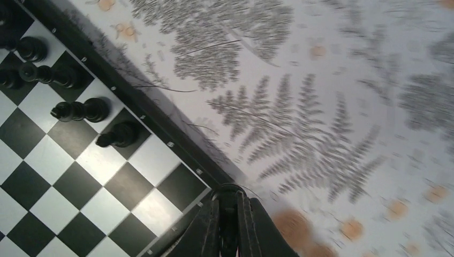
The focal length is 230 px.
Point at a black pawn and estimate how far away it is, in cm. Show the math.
Position in the image: (120, 137)
Endpoints: (116, 124), (116, 145)
Apparent size = 145 − 124 = 21 px
Actual size ≈ 1.7 cm
Distance from the camera = focal length × actual size / apparent size = 230 × 1.7 / 21 = 18.6 cm
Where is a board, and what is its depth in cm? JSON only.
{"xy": [97, 202], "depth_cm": 19.3}
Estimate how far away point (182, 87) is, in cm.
19.6
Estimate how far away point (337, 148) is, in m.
0.20
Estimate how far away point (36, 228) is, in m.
0.20
